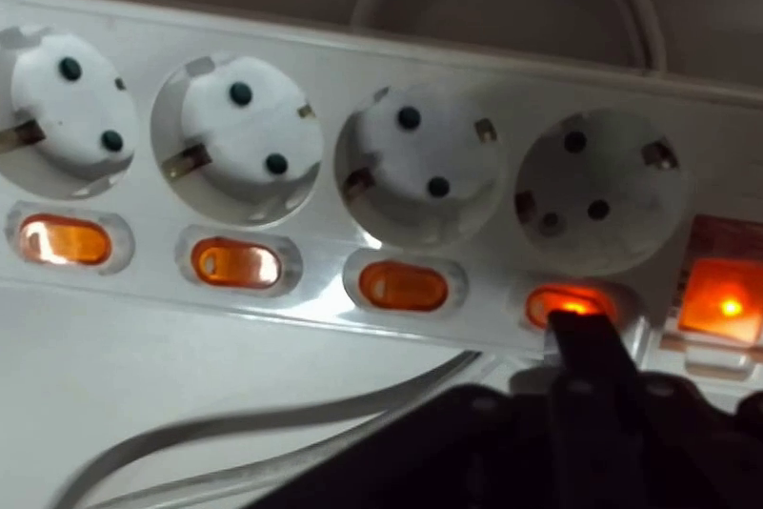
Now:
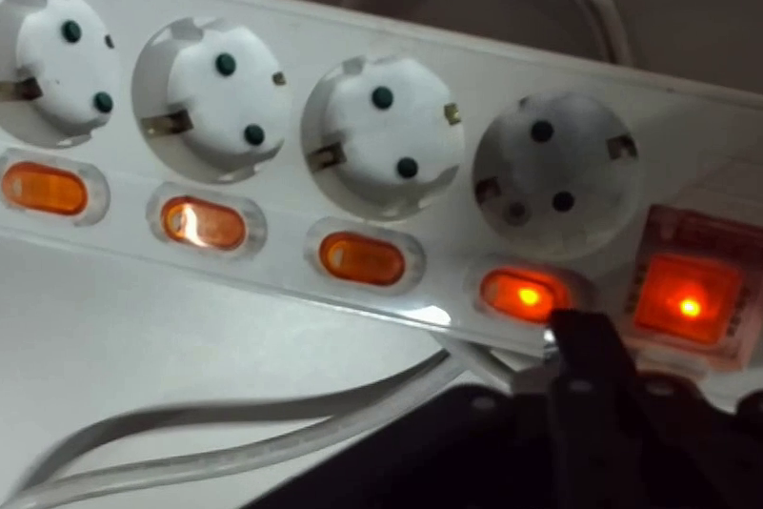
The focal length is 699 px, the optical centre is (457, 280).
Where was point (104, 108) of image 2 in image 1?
[113, 146]
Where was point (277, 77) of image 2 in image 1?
[304, 110]
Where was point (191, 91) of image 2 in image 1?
[207, 125]
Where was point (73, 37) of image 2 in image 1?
[73, 75]
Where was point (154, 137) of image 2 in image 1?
[177, 180]
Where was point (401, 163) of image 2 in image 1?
[432, 182]
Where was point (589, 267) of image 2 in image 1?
[634, 279]
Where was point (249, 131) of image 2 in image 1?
[270, 160]
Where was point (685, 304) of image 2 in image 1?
[726, 306]
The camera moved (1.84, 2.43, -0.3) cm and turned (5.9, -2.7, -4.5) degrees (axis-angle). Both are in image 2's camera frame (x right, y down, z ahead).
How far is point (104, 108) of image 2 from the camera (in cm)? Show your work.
In image 1: (113, 146)
Lens distortion: small
Corrected for the turn = (113, 146) rotated by (-5.9, 2.7, 4.5) degrees = (166, 197)
Parallax in y = 197 − 108 = 89 px
Pixels from centre = 197 − 280 = -83 px
Depth = (focal length × move down − pixels from centre × move ahead) / parallax = (699 × 2.43 − (-83) × (-0.3)) / 89 = (1698.57 − 24.9) / 89 = 1673.67 / 89 = 18.8 cm
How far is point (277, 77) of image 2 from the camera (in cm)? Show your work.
In image 1: (304, 110)
Lens distortion: small
Corrected for the turn = (304, 110) rotated by (-5.9, 2.7, 4.5) degrees = (351, 176)
Parallax in y = 176 − 77 = 99 px
Pixels from centre = 176 − 280 = -104 px
Depth = (focal length × move down − pixels from centre × move ahead) / parallax = (699 × 2.43 − (-104) × (-0.3)) / 99 = (1698.57 − 31.2) / 99 = 1667.37 / 99 = 16.8 cm
